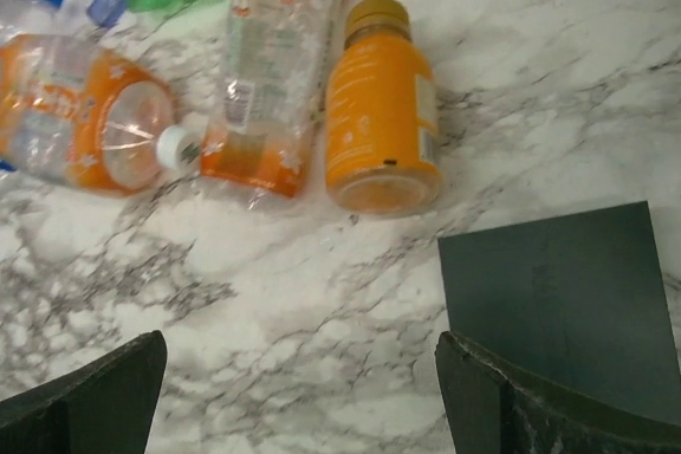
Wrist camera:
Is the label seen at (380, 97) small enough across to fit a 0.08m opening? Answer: yes
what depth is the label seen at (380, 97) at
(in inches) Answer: 9.4in
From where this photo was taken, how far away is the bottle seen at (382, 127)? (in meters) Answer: 0.234m
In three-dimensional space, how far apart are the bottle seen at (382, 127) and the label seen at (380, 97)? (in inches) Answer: 0.7in
